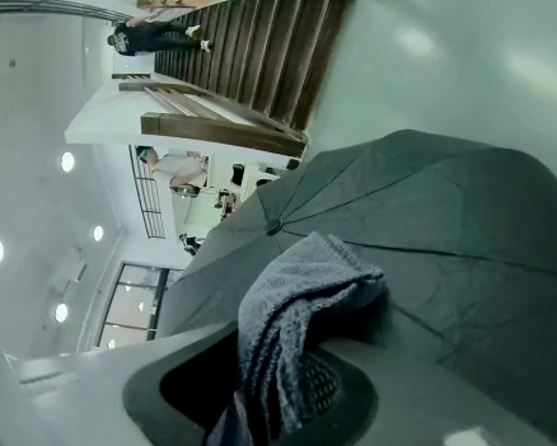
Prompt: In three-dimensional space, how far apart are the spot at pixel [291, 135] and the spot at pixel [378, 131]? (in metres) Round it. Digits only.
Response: 0.84

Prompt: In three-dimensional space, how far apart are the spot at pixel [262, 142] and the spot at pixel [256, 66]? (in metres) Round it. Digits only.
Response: 0.90

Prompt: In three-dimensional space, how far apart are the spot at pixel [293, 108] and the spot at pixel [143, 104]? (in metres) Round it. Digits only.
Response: 1.79

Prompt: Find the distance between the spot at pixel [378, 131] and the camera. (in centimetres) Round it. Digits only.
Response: 78

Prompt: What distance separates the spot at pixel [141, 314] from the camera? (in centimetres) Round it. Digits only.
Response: 539

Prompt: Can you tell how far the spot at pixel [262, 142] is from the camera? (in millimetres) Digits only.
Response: 1423

